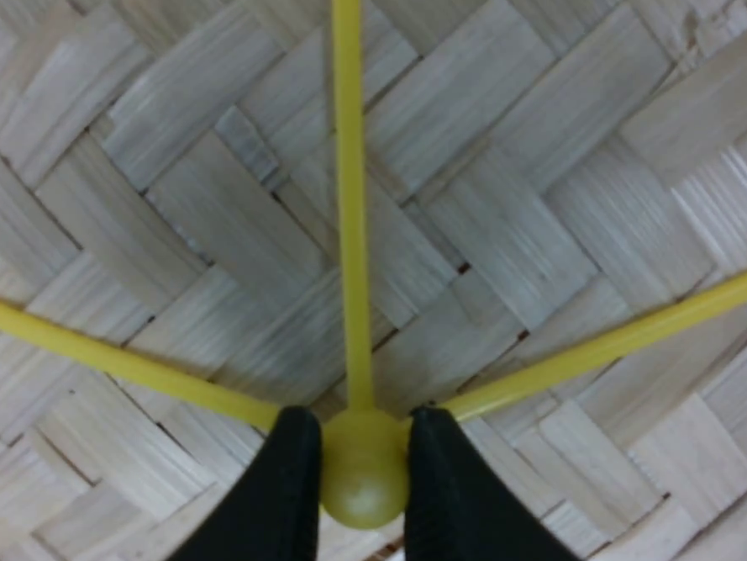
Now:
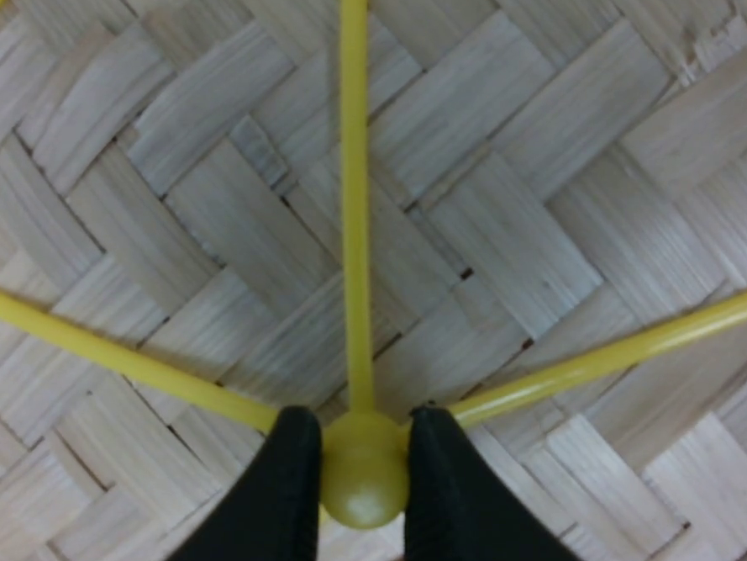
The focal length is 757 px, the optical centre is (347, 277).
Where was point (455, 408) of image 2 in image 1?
moved
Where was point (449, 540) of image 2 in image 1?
on the gripper
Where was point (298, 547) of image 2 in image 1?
on the gripper
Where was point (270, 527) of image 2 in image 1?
on the gripper
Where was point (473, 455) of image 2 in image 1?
on the gripper
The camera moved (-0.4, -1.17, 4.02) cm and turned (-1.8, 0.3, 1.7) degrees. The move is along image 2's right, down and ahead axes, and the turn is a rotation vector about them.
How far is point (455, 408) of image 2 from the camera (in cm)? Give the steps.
Same point in image 1: it moved, so can't triangulate
Depth ≈ 12.4 cm
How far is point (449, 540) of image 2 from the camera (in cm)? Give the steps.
Same point in image 1: it moves with the camera, so can't triangulate
Depth ≈ 8.4 cm
